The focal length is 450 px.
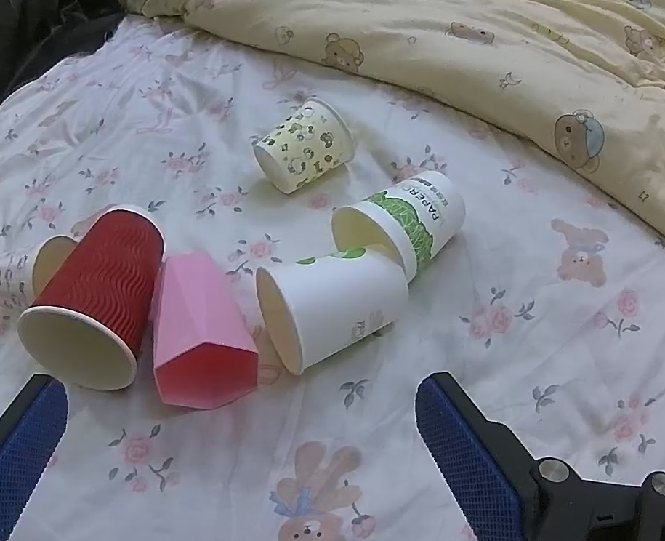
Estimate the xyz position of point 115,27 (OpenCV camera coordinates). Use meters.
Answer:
(-0.432, -0.512, 0.754)

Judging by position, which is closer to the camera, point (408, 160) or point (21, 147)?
point (408, 160)

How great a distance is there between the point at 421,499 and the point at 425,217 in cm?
17.7

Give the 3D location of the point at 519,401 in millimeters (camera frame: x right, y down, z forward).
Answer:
(122, 82, 260)

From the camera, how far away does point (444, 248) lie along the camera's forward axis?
13.31 inches

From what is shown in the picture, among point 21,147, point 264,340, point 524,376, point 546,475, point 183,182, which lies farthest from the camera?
point 21,147

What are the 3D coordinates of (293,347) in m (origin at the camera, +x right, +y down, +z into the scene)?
(-0.023, 0.047, 0.271)

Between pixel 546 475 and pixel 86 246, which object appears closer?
pixel 546 475

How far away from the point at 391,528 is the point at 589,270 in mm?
230

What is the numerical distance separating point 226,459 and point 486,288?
0.212 metres

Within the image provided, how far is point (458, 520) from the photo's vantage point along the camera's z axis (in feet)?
0.708

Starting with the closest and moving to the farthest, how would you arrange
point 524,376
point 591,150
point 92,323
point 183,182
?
point 92,323, point 524,376, point 591,150, point 183,182

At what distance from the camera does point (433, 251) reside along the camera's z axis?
0.305 metres

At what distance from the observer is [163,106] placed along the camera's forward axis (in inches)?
20.26

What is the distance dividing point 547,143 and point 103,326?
1.274 ft

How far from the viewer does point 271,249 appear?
360 millimetres

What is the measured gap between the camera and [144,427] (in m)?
0.267

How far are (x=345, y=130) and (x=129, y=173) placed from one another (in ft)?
0.777

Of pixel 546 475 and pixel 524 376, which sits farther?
pixel 524 376

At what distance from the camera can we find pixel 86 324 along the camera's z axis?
0.233 m

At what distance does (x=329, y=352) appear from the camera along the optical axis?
26.6cm

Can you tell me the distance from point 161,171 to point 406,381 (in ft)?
1.062

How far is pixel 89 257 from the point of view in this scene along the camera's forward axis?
10.62 inches
